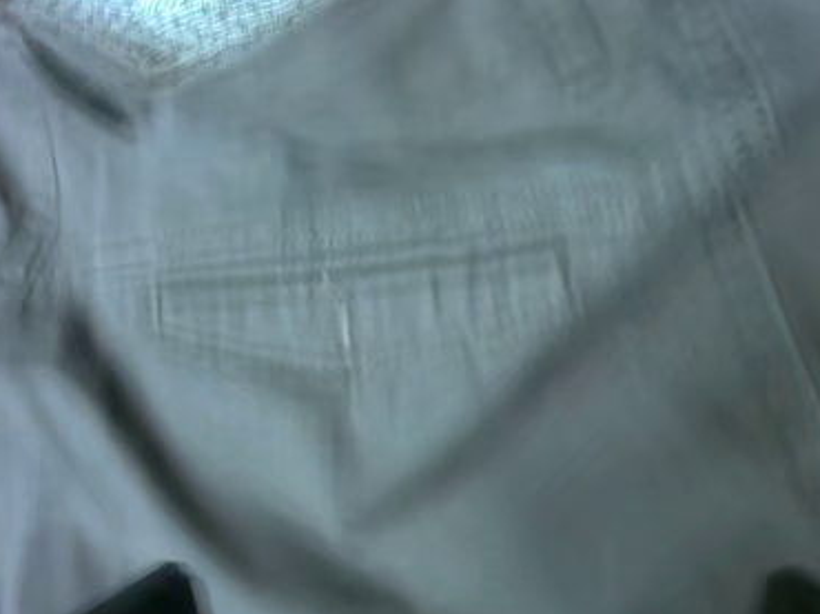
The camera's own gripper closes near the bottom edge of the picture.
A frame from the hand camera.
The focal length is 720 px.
How far must the jaws travel forward to reach the level of the grey fabric located at (475, 324)? Answer in a sentence.
The gripper's remaining advance to be level with the grey fabric located at (475, 324) is 0.119 metres.
